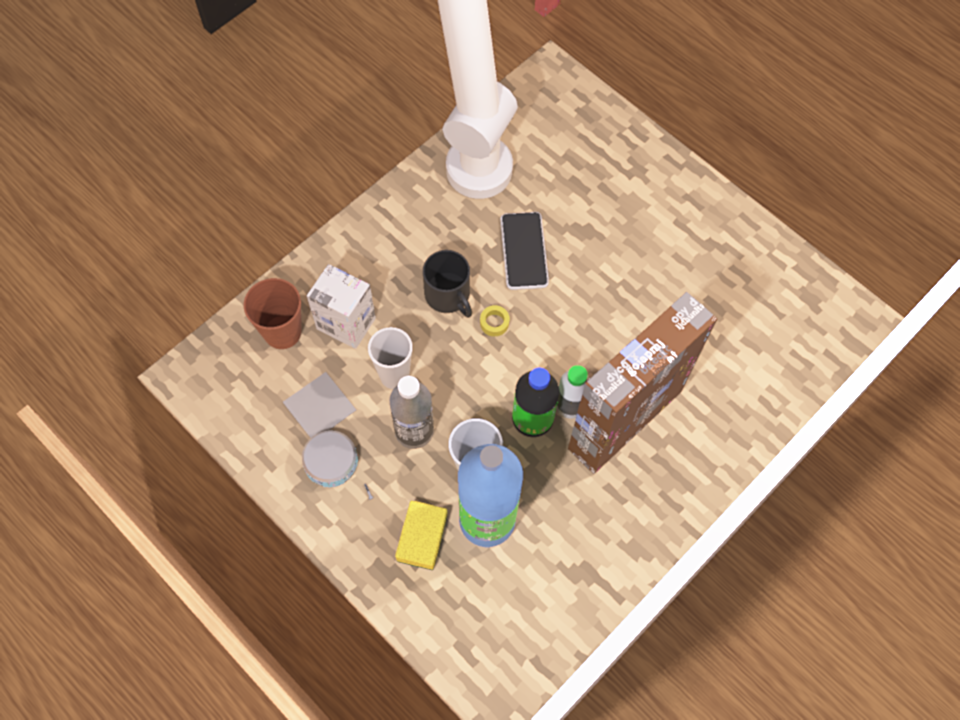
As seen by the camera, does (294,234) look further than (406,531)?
Yes

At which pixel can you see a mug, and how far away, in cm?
(447,282), 184.7 cm

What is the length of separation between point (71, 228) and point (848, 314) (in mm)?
1885

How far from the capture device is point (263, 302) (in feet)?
5.798

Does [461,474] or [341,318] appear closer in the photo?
[461,474]

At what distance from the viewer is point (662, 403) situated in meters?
1.709

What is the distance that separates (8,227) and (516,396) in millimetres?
1683

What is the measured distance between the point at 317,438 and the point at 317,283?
244 mm

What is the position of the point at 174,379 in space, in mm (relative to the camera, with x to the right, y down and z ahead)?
(-500, 32, 1775)

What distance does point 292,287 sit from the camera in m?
1.725

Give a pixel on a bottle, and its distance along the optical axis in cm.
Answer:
[412,413], 160.2 cm

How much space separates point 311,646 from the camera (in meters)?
2.317

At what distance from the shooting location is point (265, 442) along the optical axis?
173.3 cm

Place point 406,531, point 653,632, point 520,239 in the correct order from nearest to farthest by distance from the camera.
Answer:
point 406,531, point 520,239, point 653,632

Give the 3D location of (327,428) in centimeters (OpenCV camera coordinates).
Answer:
(-24.5, 11.0, 174.2)

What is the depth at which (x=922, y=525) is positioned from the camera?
2.438m

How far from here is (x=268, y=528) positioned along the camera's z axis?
241.8 cm

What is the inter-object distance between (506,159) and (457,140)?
0.474ft

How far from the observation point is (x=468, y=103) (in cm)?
171.4
